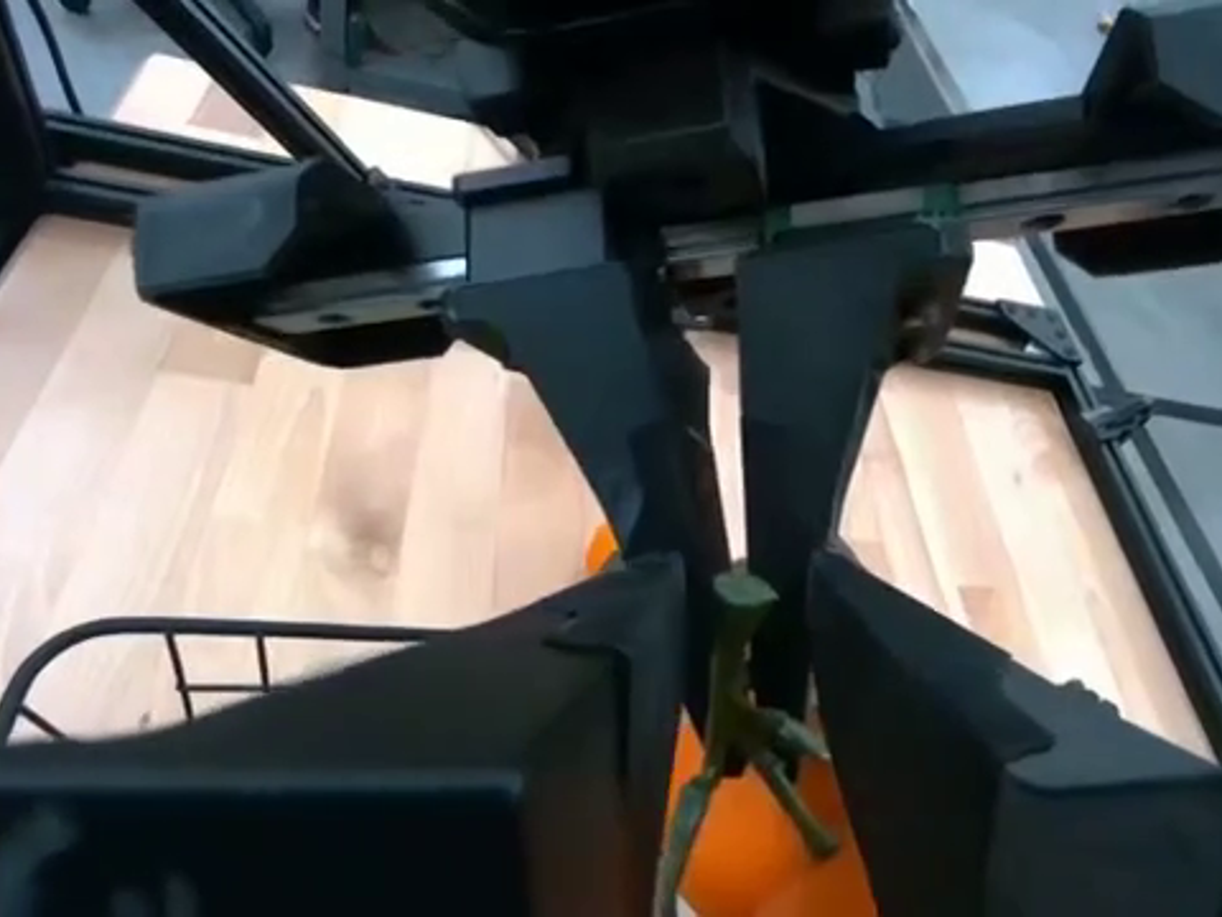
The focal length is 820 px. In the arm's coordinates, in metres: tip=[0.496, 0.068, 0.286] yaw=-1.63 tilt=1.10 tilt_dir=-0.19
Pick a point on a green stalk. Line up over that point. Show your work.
Green stalk: at (739, 625)
Going straight down, the gripper lands at: (705, 657)
Gap right in the picture ~ 0.004 m
Gap up in the picture ~ 0.003 m
Picture right, in the arm's axes = (cos(yaw), sin(yaw)) = (cos(-1.63), sin(-1.63)) = (-0.059, -0.998)
Picture up, in the arm's axes = (-sin(yaw), cos(yaw)) = (0.998, -0.059)
Move = gap right * picture right + gap up * picture up = 0.004 * (-0.059, -0.998) + 0.003 * (0.998, -0.059) = (0.003, -0.004) m
New position = tip + move = (0.496, 0.068) + (0.003, -0.004) = (0.499, 0.064) m
Length of the move = sqrt(0.003**2 + (-0.004)**2) = 0.005 m
Lined up before moving (within 0.02 m)? 0.005 < 0.02, so yes
